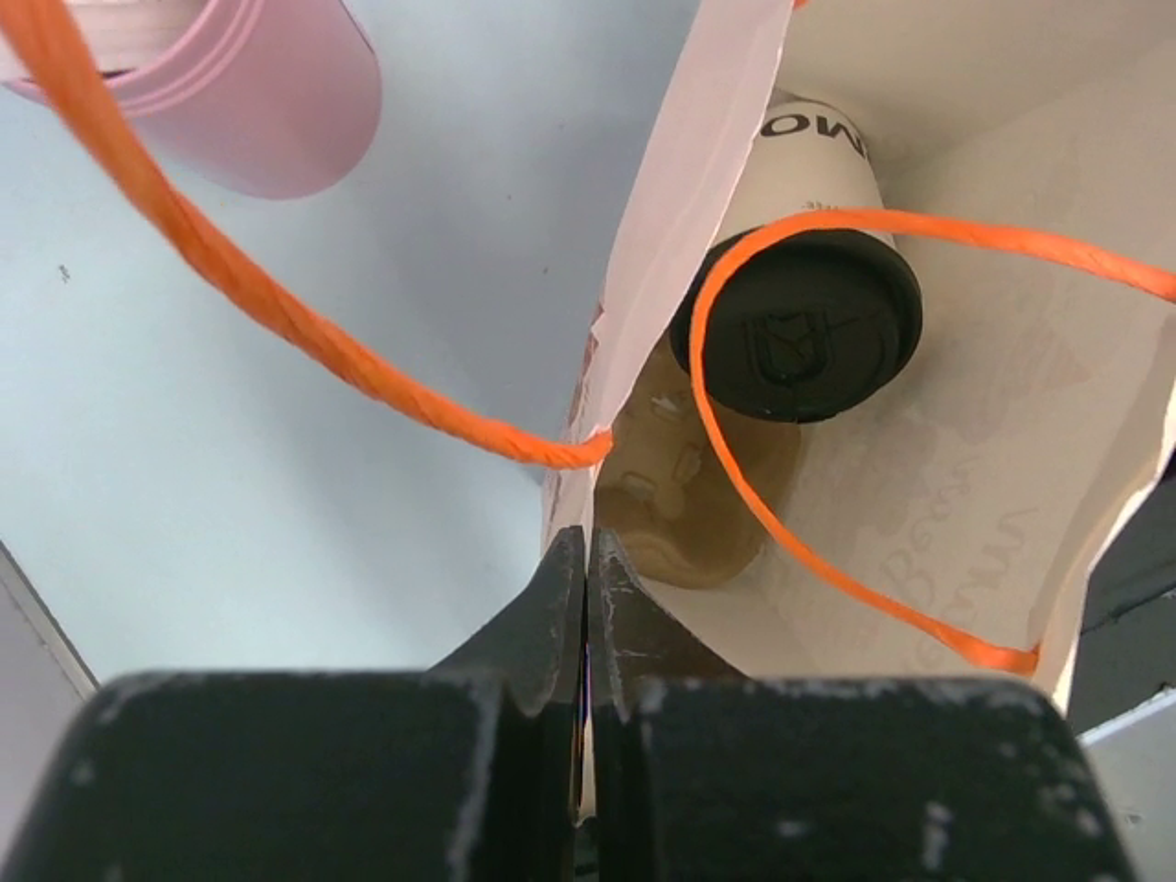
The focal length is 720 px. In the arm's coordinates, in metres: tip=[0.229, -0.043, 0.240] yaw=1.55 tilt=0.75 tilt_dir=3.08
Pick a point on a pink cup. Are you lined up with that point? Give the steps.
Pink cup: at (263, 100)
Going straight down, the gripper lands at: (577, 422)
Gap right in the image ≈ -0.112 m
Gap up in the image ≈ 0.128 m
Image right, in the arm's axes = (cos(yaw), sin(yaw)) = (cos(1.55), sin(1.55)) = (0.021, 1.000)
Image up, in the arm's axes = (-sin(yaw), cos(yaw)) = (-1.000, 0.021)
Move = gap right · image right + gap up · image up = -0.112 · (0.021, 1.000) + 0.128 · (-1.000, 0.021) = (-0.130, -0.109) m
Target = tip + move = (0.229, -0.043) + (-0.130, -0.109) = (0.099, -0.152) m
Distance to move = √((-0.130)² + (-0.109)²) = 0.170 m
Lined up (within 0.02 m)? 0.170 ≥ 0.02, so no
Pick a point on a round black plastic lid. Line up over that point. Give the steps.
Round black plastic lid: at (818, 320)
Going straight down, the gripper lands at: (577, 422)
Gap right in the image ≈ 0.082 m
Gap up in the image ≈ 0.047 m
Image right, in the arm's axes = (cos(yaw), sin(yaw)) = (cos(1.55), sin(1.55)) = (0.021, 1.000)
Image up, in the arm's axes = (-sin(yaw), cos(yaw)) = (-1.000, 0.021)
Move = gap right · image right + gap up · image up = 0.082 · (0.021, 1.000) + 0.047 · (-1.000, 0.021) = (-0.045, 0.083) m
Target = tip + move = (0.229, -0.043) + (-0.045, 0.083) = (0.184, 0.040) m
Distance to move = √((-0.045)² + 0.083²) = 0.094 m
Lined up to begin with (within 0.02 m)? 0.094 ≥ 0.02, so no
